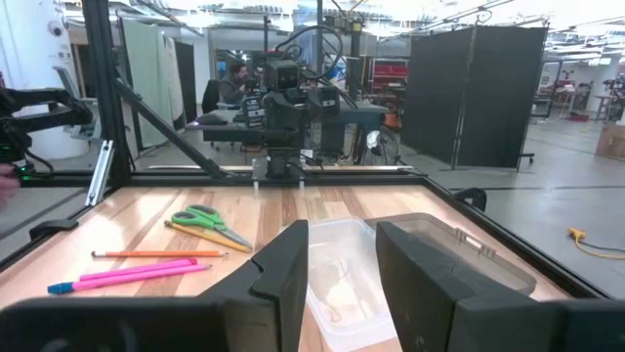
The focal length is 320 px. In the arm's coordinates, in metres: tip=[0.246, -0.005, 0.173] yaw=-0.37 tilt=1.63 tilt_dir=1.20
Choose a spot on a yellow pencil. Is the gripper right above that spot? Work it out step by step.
Yellow pencil: at (218, 239)
Where the gripper would land: below the image
Error right in the image: about -0.148 m
Error up in the image: about 0.352 m
Image right, in the arm's axes = (cos(yaw), sin(yaw)) = (cos(-0.37), sin(-0.37)) = (0.932, -0.362)
Image up, in the arm's axes = (-sin(yaw), cos(yaw)) = (0.362, 0.932)
Move = error right * image right + error up * image up = -0.148 * (0.932, -0.362) + 0.352 * (0.362, 0.932) = (-0.011, 0.382) m
Goal = tip + move = (0.246, -0.005) + (-0.011, 0.382) = (0.235, 0.377) m
Distance to move = sqrt((-0.011)^2 + 0.382^2) = 0.382 m
Lined up (within 0.02 m)? 0.382 >= 0.02, so no
